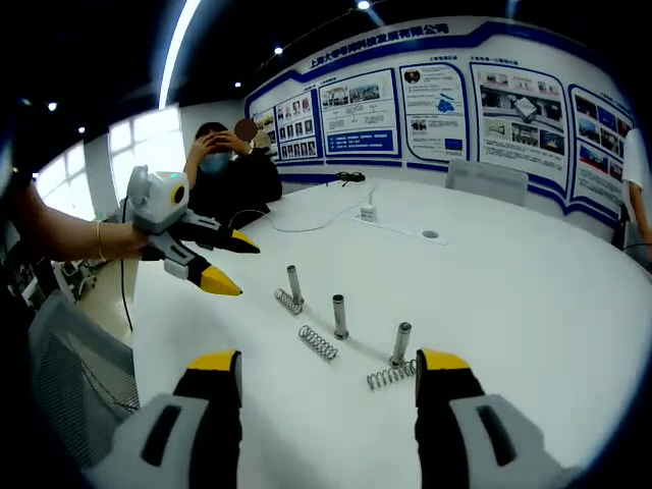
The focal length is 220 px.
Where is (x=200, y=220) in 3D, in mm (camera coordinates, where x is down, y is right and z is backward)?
(-45, -183, -261)

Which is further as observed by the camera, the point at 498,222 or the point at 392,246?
the point at 498,222

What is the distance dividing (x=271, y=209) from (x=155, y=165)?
4295 mm

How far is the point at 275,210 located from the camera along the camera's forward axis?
736 millimetres

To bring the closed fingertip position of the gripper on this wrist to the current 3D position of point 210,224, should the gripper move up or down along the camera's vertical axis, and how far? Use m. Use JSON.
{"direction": "up", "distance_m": 0.100}

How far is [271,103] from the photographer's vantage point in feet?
10.241

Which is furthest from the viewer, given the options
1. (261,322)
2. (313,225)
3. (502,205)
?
(502,205)

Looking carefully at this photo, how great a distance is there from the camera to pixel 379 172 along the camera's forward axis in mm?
2388

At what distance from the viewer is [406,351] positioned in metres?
0.202

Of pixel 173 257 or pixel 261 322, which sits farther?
pixel 261 322

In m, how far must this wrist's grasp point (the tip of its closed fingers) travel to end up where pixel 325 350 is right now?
0.101

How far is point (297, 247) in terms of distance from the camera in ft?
1.489

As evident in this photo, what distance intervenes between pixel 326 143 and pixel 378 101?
1014mm

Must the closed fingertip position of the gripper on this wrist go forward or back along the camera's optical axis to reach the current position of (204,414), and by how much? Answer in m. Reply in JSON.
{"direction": "back", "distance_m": 0.079}

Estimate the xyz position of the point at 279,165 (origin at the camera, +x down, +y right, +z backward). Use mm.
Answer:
(-1631, -944, -3736)

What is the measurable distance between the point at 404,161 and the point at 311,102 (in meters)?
1.679

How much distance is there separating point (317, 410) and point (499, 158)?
2.169m

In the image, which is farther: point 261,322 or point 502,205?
point 502,205

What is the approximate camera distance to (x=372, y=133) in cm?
219.3

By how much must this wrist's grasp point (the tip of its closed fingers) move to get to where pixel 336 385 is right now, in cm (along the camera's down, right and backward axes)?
(6.7, 0.3, -5.2)

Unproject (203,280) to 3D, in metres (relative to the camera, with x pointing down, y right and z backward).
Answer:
(0.030, -0.135, -0.199)

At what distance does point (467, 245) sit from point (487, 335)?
255 mm

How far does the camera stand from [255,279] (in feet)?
1.168

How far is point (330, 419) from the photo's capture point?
0.145 meters

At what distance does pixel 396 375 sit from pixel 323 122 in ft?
10.138

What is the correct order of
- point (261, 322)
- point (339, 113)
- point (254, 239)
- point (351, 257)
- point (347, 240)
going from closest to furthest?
point (261, 322)
point (351, 257)
point (347, 240)
point (254, 239)
point (339, 113)

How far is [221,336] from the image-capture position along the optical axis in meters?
0.239
